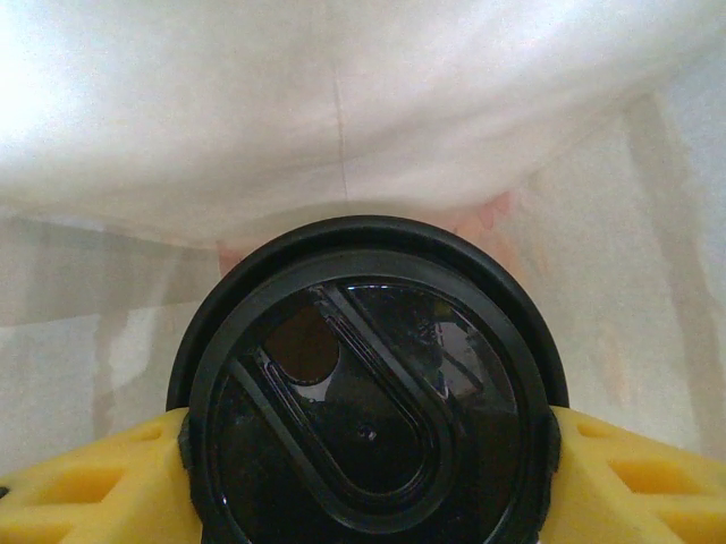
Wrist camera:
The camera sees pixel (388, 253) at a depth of 0.09 m.
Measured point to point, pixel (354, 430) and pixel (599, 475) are 0.04 m apart.
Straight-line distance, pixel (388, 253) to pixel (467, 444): 0.04 m.
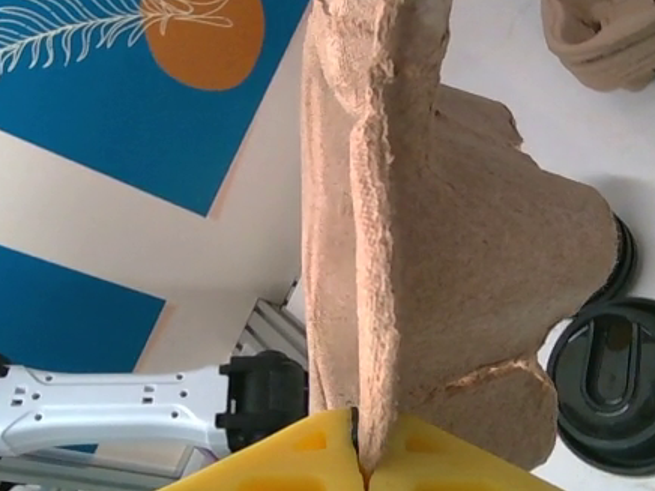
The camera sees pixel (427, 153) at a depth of 0.07 m.
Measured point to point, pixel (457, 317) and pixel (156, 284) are 0.75 m apart.
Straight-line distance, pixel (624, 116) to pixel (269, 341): 0.52 m.
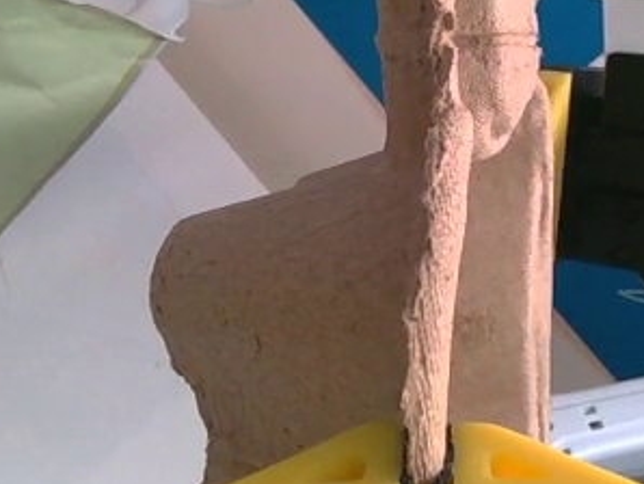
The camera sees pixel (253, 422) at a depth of 0.12 m.
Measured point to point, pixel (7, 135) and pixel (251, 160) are 0.57 m apart.
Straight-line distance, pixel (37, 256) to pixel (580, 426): 0.36 m.
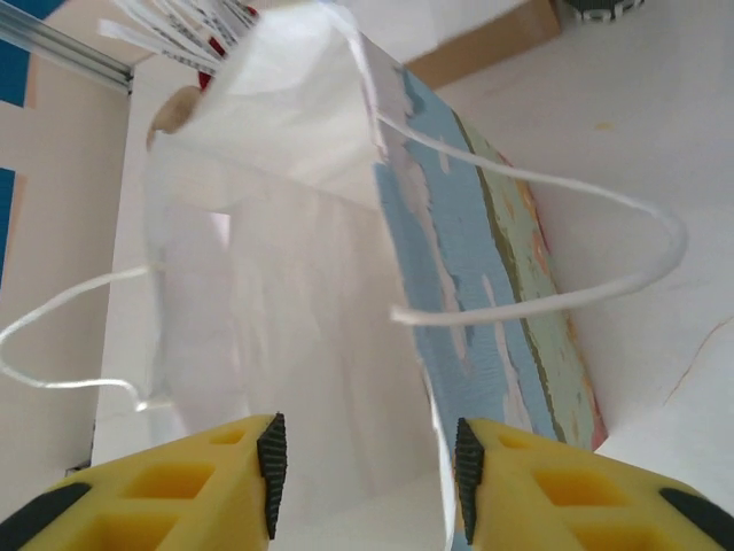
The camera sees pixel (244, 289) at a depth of 0.26 m.
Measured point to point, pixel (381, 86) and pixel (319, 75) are 0.05 m apart.
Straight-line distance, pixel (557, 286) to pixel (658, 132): 0.13 m.
